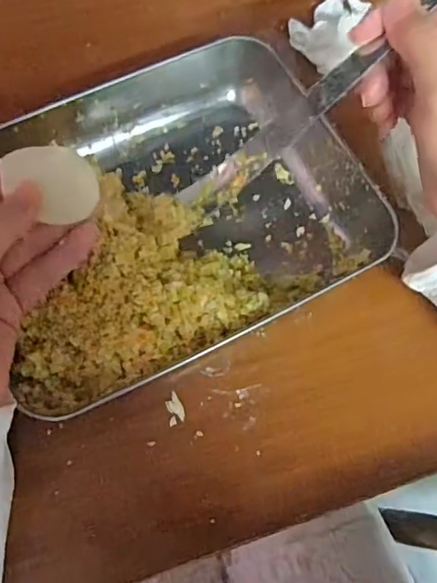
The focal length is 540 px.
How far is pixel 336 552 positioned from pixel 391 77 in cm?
41.6

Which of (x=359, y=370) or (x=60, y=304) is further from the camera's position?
(x=359, y=370)

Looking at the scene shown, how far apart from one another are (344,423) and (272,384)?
0.049 meters

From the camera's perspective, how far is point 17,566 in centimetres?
28.7

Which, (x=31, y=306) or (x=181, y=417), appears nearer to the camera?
(x=31, y=306)

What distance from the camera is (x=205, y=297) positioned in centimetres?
31.6

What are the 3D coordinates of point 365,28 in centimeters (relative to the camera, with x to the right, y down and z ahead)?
(7.6, -13.8, 28.9)

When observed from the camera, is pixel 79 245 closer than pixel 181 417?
Yes

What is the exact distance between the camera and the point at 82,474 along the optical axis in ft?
1.021

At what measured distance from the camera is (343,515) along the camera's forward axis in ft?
1.723

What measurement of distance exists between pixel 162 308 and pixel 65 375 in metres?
0.067

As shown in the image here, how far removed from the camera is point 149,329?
0.996ft

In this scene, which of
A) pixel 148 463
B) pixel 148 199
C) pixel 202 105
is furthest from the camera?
pixel 202 105

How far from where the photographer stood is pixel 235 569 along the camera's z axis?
567mm

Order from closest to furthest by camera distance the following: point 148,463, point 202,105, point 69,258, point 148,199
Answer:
point 69,258 → point 148,463 → point 148,199 → point 202,105

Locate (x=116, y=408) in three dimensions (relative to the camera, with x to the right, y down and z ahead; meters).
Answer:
(-0.063, 0.071, 0.323)

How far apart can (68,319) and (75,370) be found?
1.16 inches

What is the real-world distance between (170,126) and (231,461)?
24.5 centimetres

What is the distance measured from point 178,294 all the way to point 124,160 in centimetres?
13.6

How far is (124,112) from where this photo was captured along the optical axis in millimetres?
384

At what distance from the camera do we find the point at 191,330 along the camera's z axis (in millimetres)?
317

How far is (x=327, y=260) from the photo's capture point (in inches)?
14.54

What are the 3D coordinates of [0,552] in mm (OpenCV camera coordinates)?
(-115, 137, 276)
